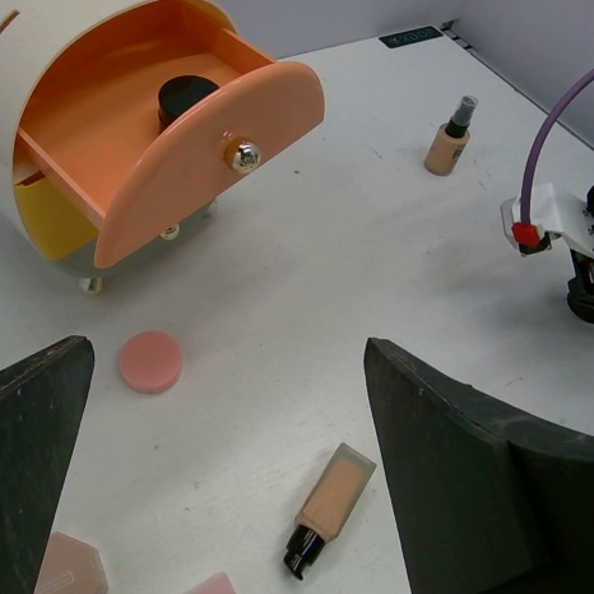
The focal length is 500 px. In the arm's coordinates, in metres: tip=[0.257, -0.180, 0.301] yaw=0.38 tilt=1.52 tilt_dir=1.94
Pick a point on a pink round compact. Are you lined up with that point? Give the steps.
Pink round compact: at (151, 362)
Going straight down, the gripper lands at: (208, 537)
Offset right in the image: about -0.056 m
Offset up in the image: about 0.137 m
Image right, in the arm's axes = (cos(yaw), sin(yaw)) = (cos(0.38), sin(0.38)) = (0.929, 0.371)
Image up, in the arm's axes = (-sin(yaw), cos(yaw)) = (-0.371, 0.929)
Move = offset right * image right + offset up * image up = -0.056 * (0.929, 0.371) + 0.137 * (-0.371, 0.929) = (-0.103, 0.106) m
Target = tip + move = (0.257, -0.180) + (-0.103, 0.106) = (0.154, -0.074) m
Distance to move = sqrt((-0.103)^2 + 0.106^2) = 0.148 m
Lined up (within 0.02 m)? 0.148 >= 0.02, so no
